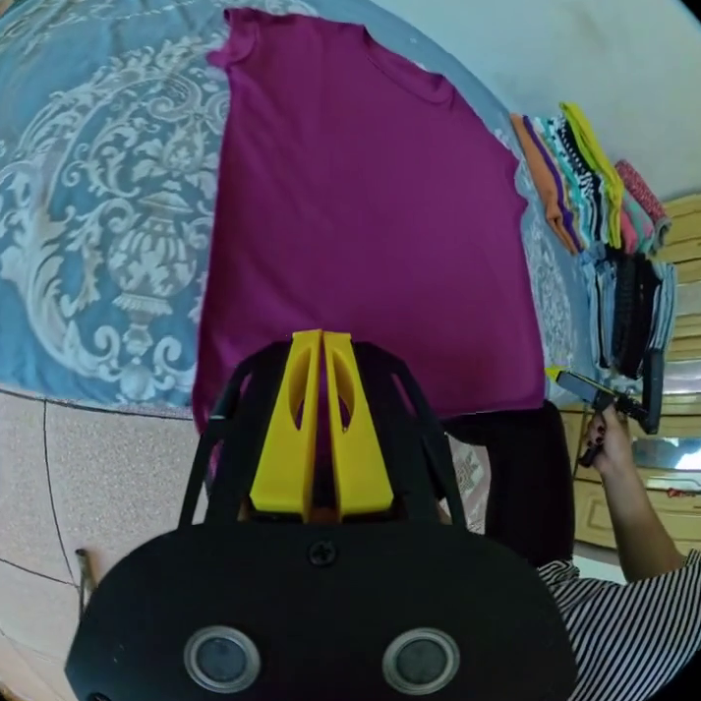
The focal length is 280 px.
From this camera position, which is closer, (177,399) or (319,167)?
(177,399)

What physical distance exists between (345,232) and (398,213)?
10.9cm

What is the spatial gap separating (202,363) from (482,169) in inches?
28.25

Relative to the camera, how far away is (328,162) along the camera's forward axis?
312 millimetres

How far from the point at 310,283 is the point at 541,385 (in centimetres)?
58.3

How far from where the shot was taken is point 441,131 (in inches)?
18.79

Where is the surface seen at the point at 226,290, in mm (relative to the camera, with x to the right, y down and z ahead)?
(-114, -56, 235)

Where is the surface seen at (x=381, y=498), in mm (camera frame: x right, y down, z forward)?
(9, 38, 65)

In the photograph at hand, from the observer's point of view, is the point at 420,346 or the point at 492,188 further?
the point at 492,188

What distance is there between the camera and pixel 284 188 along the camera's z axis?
0.904 feet

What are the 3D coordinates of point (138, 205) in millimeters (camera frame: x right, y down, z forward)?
(-203, -142, 194)

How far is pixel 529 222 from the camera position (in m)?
0.673

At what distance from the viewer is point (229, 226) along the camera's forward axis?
0.241 m

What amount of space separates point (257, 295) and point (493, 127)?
98.6cm

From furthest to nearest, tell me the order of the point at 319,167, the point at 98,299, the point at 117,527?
the point at 117,527, the point at 319,167, the point at 98,299

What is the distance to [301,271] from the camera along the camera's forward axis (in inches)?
10.97

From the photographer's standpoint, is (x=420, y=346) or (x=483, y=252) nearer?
(x=420, y=346)

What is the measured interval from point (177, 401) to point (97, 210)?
0.207m

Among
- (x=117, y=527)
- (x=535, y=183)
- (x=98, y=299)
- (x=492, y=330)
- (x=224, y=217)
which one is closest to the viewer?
(x=98, y=299)

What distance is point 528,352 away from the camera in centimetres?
54.1

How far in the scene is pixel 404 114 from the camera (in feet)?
1.364

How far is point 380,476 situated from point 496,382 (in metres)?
0.478

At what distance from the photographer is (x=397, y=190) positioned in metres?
0.376
